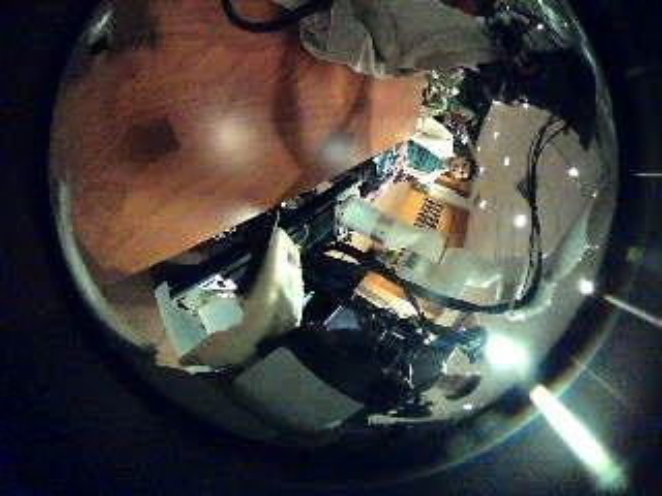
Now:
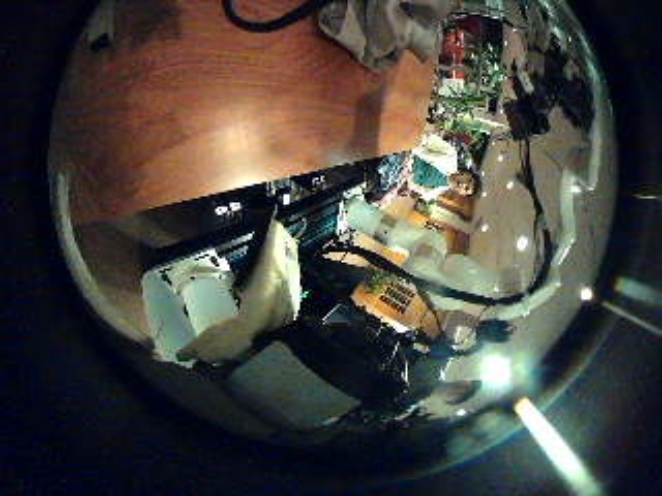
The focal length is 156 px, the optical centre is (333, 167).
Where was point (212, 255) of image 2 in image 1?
[218, 279]
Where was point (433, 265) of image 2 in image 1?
[430, 266]
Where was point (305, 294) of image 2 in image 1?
[307, 298]
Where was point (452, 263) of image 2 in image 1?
[447, 263]
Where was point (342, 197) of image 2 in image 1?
[338, 201]
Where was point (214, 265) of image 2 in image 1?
[221, 287]
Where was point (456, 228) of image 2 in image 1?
[454, 204]
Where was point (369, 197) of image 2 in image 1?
[365, 188]
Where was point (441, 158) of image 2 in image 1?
[437, 142]
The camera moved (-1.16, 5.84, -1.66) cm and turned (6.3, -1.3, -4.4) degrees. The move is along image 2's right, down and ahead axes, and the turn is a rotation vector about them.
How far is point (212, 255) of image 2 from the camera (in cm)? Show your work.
Match in image 1: (218, 279)
Lens distortion: too large to triangulate
Depth by eye ≈ 20.0 cm
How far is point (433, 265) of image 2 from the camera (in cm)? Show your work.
Match in image 1: (430, 266)
Lens distortion: too large to triangulate
Depth by eye ≈ 25.7 cm
